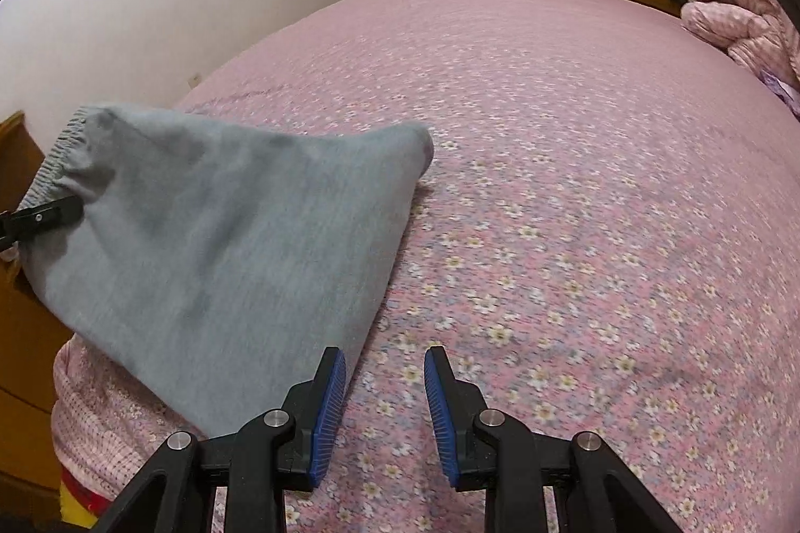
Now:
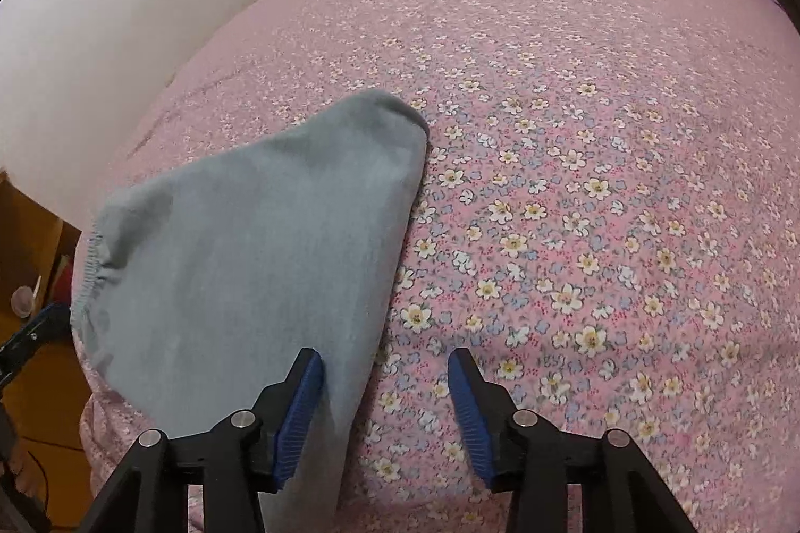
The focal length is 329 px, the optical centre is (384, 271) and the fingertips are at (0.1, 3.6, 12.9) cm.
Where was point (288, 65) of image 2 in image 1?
[313, 96]
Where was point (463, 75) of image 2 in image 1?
[448, 135]
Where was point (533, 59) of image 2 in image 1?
[506, 130]
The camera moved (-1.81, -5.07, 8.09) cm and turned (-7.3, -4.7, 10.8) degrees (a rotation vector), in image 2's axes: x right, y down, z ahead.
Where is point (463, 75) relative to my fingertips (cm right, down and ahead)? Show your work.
Match in image 1: (448, 135)
Lens distortion: too large to triangulate
Depth by eye ~ 14.9 cm
Right of the camera ~ 4.2 cm
Down from the camera ~ -10.5 cm
From the fingertips = (right, down, depth) - fingertips = (4.2, -10.5, 14.9) - (0.1, 3.6, 12.9) = (4.1, -14.1, 2.0) cm
Would the fingertips close on that exact spot? no
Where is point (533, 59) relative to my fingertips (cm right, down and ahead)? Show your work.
Match in image 1: (506, 130)
Lens distortion: too large to triangulate
Depth by eye ~ 13.7 cm
Right of the camera ~ 8.1 cm
Down from the camera ~ -11.5 cm
From the fingertips = (right, down, depth) - fingertips = (8.1, -11.5, 13.7) - (0.1, 3.6, 12.9) = (8.0, -15.1, 0.8) cm
Would the fingertips close on that exact spot? no
